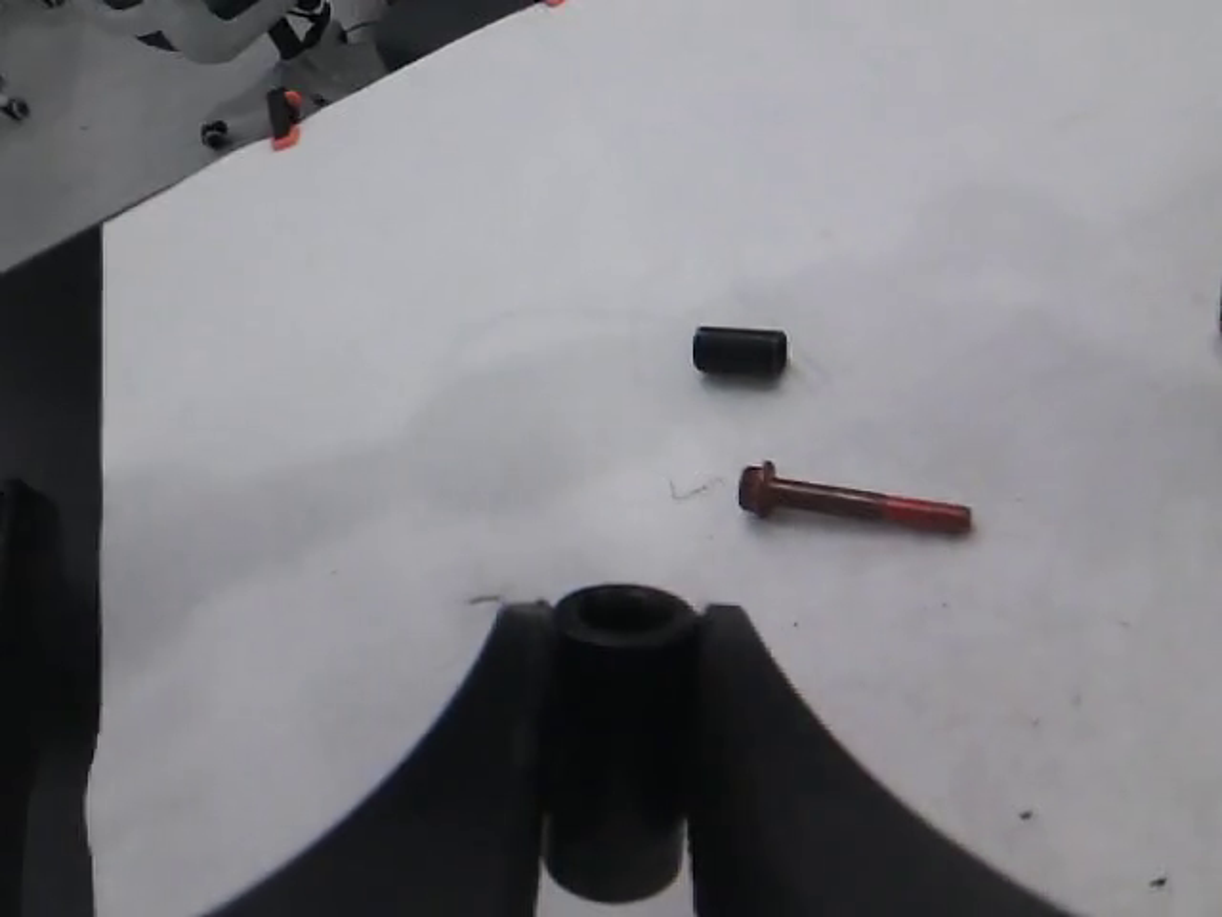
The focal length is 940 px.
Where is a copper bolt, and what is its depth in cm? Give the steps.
Pixel: (766, 491)
Edges: (739, 487), (969, 508)
Size in the image = √((969 − 739)² + (508 − 487)²) = 231 px
Real size ≈ 7.2 cm
Depth = focal length × real size / size in the image = 940 × 7.2 / 231 = 29.3 cm
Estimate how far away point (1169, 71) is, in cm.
38.8
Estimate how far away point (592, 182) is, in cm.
46.2
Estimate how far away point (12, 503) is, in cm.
39.7
